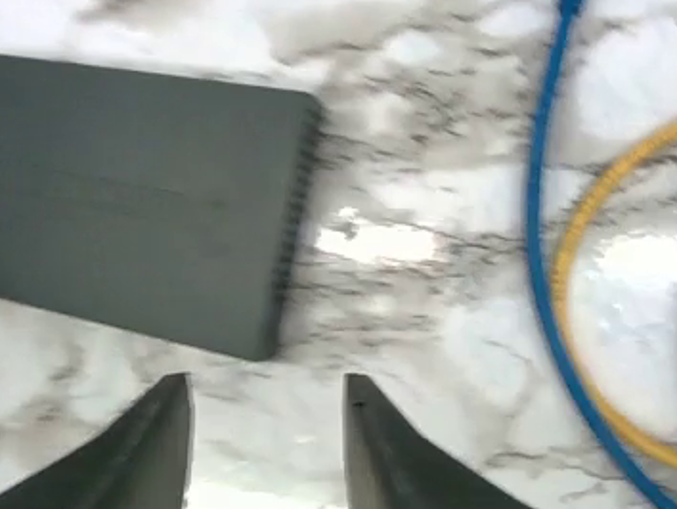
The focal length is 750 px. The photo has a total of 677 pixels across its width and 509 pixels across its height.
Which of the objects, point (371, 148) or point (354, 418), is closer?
point (354, 418)

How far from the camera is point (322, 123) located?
0.292 metres

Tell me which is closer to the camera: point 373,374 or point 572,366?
point 572,366

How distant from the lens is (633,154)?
262mm

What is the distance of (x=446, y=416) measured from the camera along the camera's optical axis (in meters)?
0.275

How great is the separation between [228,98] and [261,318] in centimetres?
8.2

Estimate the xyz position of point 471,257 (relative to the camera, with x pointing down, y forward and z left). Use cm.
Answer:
(0.1, 27.8, -4.8)

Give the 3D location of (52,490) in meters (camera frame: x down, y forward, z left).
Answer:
(0.028, 0.086, 0.034)

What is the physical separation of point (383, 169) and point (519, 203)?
0.052 m

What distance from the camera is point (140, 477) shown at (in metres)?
0.097

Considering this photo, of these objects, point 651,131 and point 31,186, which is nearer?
point 651,131

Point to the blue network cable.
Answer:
(536, 219)

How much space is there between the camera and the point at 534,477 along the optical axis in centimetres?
26.6

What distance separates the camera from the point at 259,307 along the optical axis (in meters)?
0.270

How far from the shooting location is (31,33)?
0.334m

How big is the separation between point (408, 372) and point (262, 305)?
60 millimetres

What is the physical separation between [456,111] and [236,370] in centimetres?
13.0

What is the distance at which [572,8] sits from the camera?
0.265 metres
